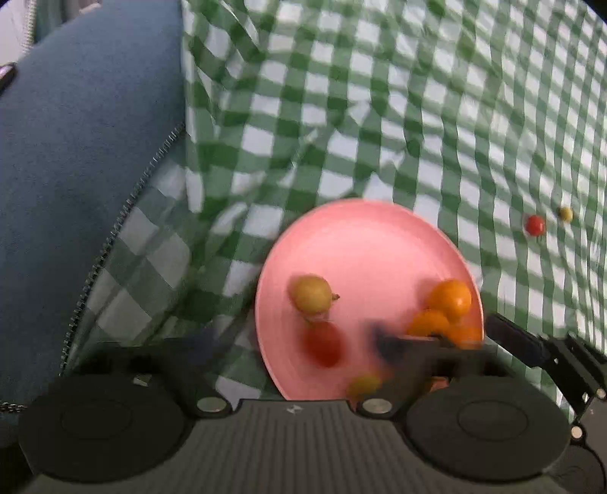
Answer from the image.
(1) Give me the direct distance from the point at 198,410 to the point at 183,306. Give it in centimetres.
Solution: 15.8 cm
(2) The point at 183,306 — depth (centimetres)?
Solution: 20.2 cm
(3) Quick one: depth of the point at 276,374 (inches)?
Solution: 6.9 in
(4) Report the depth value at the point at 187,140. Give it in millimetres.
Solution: 199 mm
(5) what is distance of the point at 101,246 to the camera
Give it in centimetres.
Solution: 17.7 cm
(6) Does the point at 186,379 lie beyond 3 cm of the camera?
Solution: Yes
